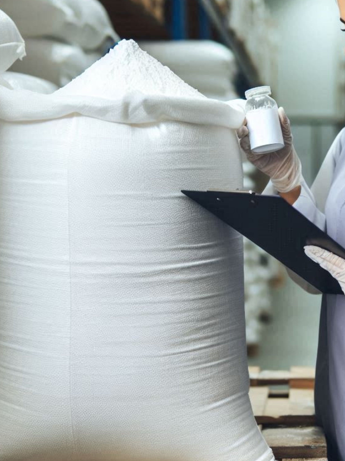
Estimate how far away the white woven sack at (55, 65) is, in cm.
251.0
